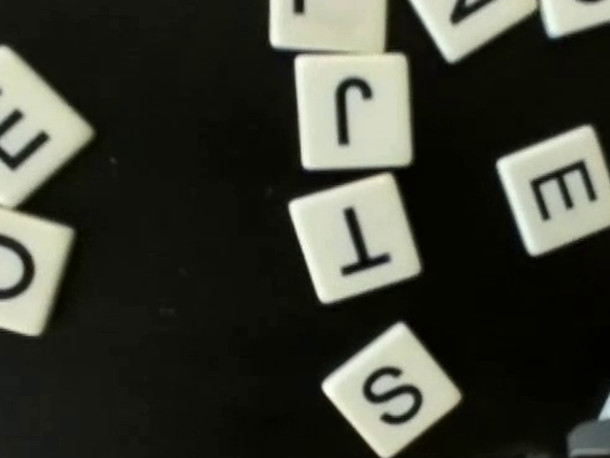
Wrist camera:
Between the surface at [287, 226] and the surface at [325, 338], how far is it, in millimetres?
21

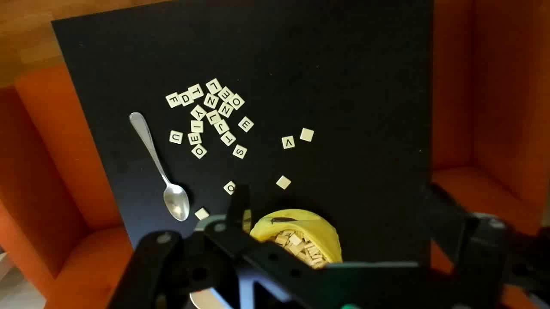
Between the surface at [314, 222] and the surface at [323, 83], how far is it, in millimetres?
221

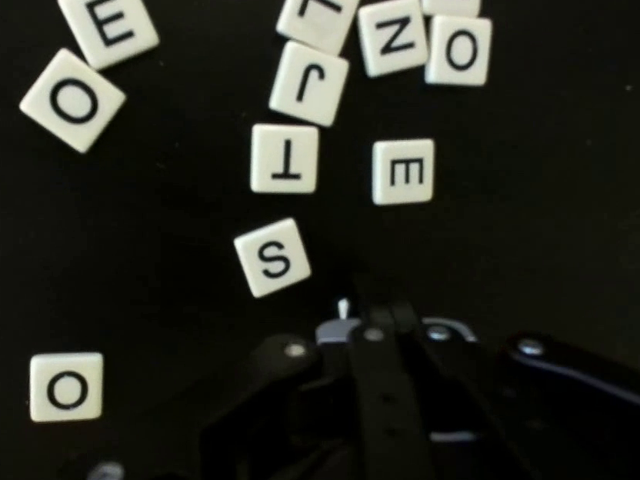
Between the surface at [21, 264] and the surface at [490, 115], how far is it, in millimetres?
143

